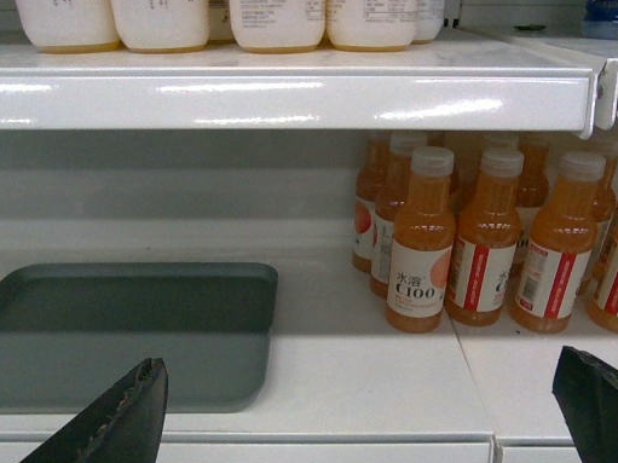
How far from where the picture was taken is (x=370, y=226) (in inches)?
23.83

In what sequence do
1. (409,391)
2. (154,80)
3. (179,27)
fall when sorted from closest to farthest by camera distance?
(154,80) → (179,27) → (409,391)

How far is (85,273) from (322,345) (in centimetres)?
34.3

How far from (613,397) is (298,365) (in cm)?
41.1

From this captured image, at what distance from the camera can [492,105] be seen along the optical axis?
27.6 centimetres

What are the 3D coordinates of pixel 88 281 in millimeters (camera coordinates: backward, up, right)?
(-626, -65, -284)

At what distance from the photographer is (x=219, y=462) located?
15.59 inches

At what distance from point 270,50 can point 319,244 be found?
1.255 ft

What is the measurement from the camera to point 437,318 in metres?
0.53

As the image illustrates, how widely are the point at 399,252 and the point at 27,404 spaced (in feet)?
1.25

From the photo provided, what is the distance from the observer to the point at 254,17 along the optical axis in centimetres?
32.0

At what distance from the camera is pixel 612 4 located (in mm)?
407

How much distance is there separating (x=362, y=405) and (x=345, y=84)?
0.942ft

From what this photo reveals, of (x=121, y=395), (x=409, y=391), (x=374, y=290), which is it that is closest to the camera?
(x=121, y=395)

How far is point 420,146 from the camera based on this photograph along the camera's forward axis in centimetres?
48.7

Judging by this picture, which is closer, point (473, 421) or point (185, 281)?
point (473, 421)

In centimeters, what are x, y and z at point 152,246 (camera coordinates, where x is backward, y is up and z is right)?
(-69.1, -2.1, -22.1)

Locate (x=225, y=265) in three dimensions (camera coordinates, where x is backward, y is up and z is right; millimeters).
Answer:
(-641, -45, -110)

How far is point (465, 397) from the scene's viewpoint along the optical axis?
43.6 cm

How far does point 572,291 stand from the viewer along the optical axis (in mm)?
496

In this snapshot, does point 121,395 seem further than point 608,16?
No

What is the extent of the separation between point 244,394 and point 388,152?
315 millimetres
